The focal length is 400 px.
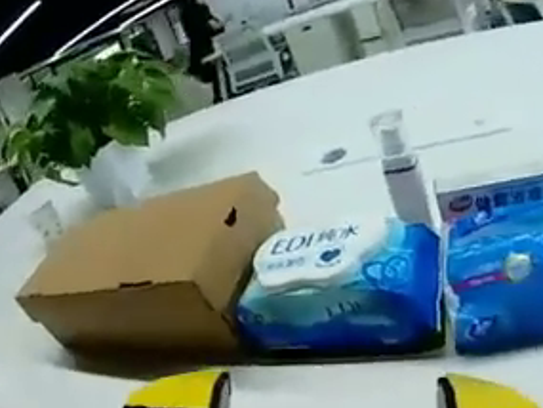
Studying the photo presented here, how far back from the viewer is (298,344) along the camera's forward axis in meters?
0.28

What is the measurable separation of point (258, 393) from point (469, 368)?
0.503 feet

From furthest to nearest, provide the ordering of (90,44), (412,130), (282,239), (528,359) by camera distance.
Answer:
1. (90,44)
2. (412,130)
3. (282,239)
4. (528,359)

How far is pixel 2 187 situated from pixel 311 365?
18.053 feet

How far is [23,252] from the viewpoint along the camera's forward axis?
862 mm

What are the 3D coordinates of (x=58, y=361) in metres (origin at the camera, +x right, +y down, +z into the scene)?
(-0.267, 0.190, 0.418)

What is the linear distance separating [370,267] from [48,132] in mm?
659

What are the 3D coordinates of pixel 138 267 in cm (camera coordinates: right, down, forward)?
(-11.2, 5.3, 32.1)

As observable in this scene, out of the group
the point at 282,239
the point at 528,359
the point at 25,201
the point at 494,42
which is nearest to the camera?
the point at 528,359

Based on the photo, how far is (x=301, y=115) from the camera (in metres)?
0.80

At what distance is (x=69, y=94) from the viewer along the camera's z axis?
0.63 meters

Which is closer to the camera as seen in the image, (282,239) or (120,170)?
(282,239)

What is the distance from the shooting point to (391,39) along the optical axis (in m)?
2.24

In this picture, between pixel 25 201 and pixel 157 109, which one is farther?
pixel 25 201

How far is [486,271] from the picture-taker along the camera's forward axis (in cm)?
21.4

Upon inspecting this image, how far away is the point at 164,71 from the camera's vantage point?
75.7 centimetres

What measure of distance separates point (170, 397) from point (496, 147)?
17.48 inches

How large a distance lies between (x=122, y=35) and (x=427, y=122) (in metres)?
5.81

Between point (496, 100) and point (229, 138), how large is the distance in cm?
54.9

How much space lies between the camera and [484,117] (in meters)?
0.49

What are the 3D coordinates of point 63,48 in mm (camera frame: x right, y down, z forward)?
(-3185, -2242, 5140)

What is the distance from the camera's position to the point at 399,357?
9.99 inches

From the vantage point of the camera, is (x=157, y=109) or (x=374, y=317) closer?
(x=374, y=317)
